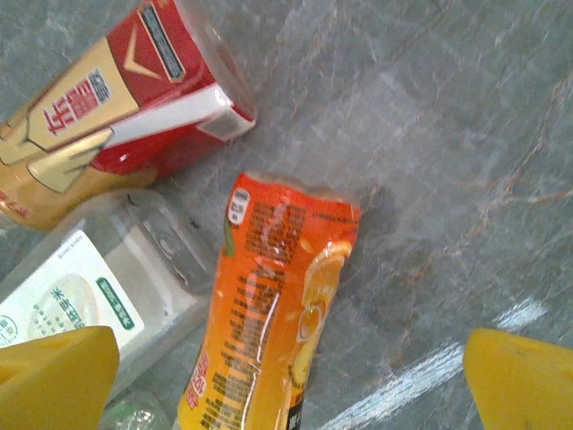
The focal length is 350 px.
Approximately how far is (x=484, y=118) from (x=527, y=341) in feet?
0.448

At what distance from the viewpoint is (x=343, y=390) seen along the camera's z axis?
0.654 ft

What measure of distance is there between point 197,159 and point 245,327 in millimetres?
106

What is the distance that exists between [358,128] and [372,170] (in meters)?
0.025

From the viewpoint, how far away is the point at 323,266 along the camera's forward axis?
149 millimetres

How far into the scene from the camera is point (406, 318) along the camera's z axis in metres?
0.192

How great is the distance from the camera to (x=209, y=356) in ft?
0.518

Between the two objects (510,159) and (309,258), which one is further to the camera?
(510,159)

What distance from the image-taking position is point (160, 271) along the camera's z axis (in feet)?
0.551

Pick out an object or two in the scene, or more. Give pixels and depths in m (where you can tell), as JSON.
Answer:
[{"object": "clear white-labelled bottle", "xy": [81, 300]}, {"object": "orange-wrapped bottle", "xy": [269, 323], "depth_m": 0.146}, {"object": "table", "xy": [448, 134], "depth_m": 0.187}]

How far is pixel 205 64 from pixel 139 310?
0.117 m

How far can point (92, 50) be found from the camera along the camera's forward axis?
0.158 m

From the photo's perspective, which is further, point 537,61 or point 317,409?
point 317,409

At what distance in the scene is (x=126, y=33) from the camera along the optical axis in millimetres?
153

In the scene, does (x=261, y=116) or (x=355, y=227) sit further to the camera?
(x=261, y=116)

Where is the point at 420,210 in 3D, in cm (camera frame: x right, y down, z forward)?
(7.1, -0.1, 19.0)

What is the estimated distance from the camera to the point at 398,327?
0.193 metres

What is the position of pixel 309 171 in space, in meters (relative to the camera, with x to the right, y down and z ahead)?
(0.011, -0.023, 0.203)
